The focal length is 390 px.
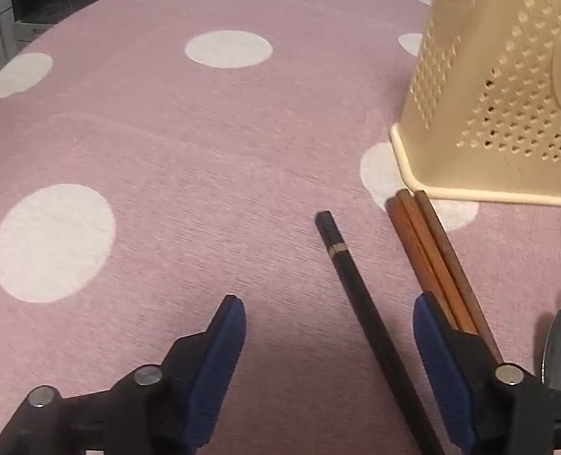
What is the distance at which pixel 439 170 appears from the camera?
186 millimetres

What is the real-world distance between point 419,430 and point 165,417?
0.096m

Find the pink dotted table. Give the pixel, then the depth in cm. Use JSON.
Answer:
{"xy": [178, 132], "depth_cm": 21.5}

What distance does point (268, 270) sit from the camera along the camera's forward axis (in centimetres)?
16.3

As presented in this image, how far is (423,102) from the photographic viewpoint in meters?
0.182

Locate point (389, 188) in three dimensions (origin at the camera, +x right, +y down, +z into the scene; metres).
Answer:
(0.058, -0.021, 0.199)

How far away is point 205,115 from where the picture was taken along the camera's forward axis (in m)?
0.226

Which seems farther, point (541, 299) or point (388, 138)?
point (388, 138)

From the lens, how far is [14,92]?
0.771 feet

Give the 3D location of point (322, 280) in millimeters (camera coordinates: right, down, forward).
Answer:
(17, 23, 162)

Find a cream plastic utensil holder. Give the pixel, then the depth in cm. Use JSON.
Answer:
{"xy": [536, 82], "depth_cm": 13.5}

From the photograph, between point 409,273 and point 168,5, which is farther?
point 168,5

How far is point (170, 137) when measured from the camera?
0.694 feet

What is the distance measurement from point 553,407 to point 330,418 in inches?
3.30

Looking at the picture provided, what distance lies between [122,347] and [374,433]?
99 mm

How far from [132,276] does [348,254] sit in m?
0.094

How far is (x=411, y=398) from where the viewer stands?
0.129 meters

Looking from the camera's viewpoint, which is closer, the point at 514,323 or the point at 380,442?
the point at 380,442

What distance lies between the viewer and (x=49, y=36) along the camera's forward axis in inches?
11.57
